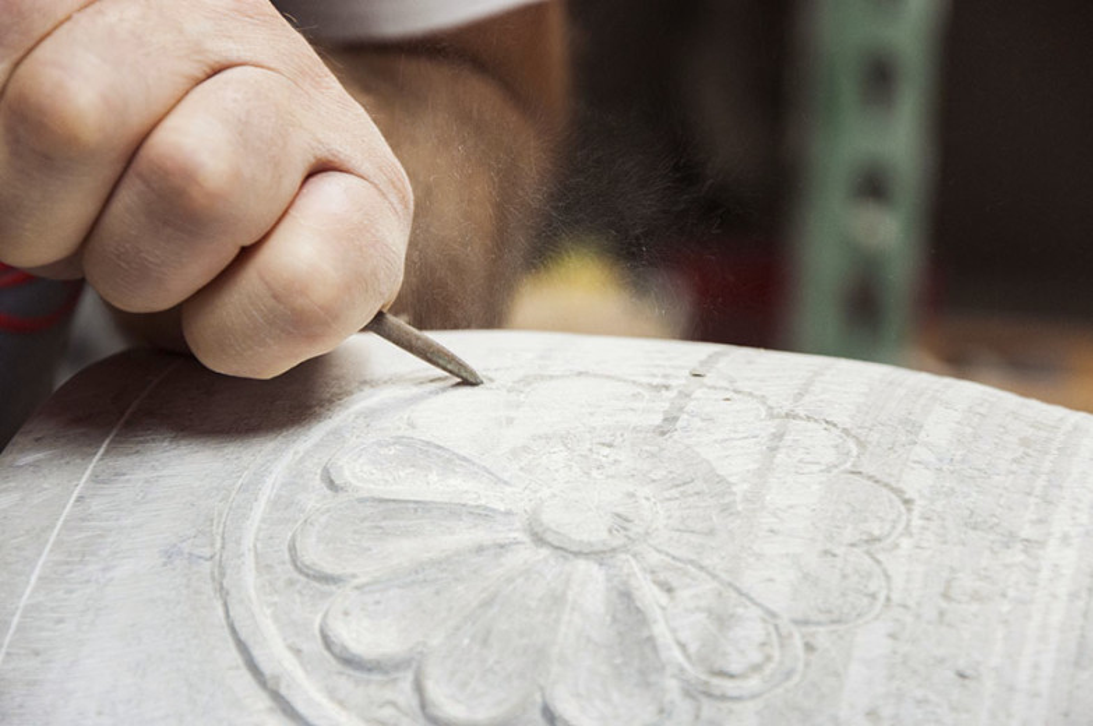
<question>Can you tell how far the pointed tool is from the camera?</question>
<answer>32.2 cm</answer>
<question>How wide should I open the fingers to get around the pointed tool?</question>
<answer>0.5 cm</answer>
